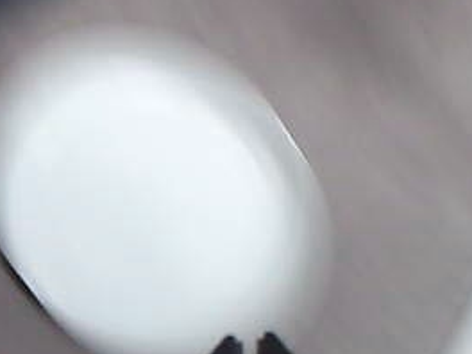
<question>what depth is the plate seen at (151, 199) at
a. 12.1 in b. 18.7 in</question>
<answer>b.</answer>
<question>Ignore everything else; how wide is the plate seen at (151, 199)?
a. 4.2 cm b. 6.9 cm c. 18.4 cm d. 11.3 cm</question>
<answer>c.</answer>
